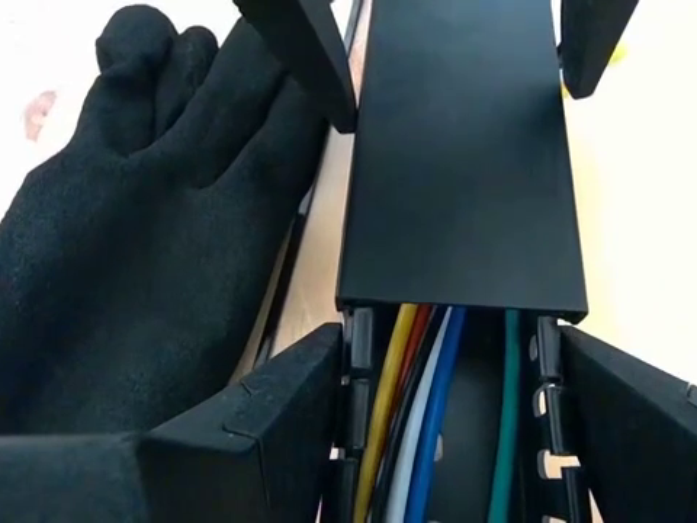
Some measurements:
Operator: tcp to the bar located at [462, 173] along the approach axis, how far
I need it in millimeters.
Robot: 6 millimeters
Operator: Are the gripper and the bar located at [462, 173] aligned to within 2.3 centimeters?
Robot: No
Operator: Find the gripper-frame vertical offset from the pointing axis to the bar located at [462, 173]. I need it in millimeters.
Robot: 40 millimeters up
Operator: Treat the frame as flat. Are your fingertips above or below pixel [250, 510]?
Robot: Above
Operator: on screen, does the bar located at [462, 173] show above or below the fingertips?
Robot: Above
